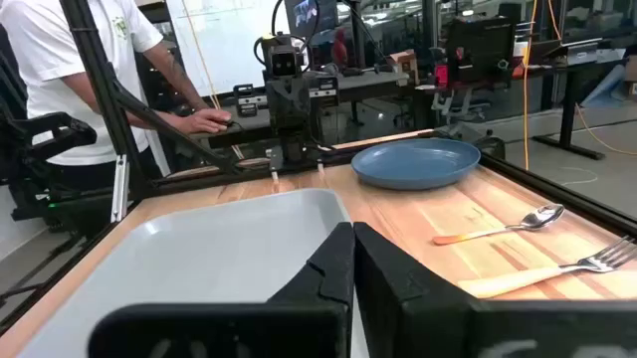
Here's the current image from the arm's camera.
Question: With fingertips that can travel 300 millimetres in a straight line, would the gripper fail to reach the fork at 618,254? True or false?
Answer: true

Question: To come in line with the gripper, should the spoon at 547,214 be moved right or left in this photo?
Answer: left

